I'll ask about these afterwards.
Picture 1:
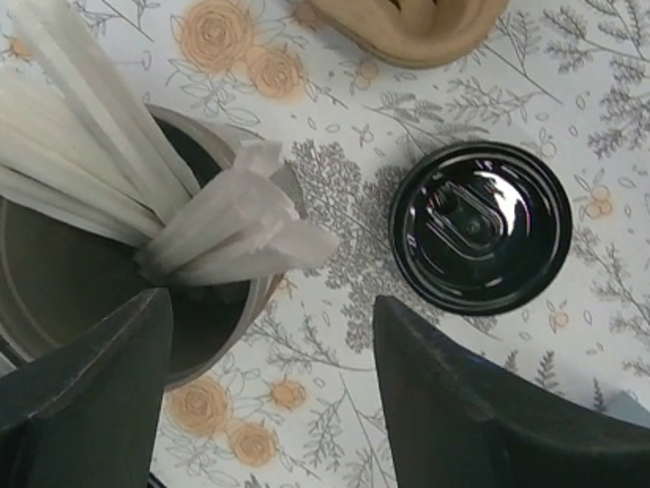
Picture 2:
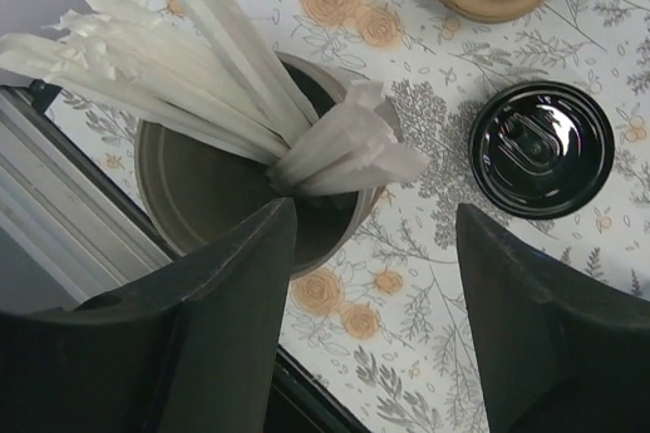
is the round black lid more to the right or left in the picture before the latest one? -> right
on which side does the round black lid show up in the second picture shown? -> right
